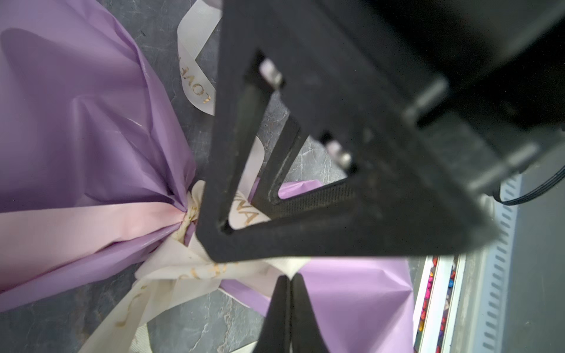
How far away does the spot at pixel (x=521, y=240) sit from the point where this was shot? 27.0 cm
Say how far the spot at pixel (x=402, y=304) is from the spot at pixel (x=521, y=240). 28.5 cm
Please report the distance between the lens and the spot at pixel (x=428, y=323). 22.3 cm
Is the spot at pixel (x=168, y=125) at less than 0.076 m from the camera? nope
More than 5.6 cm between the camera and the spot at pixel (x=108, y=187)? yep
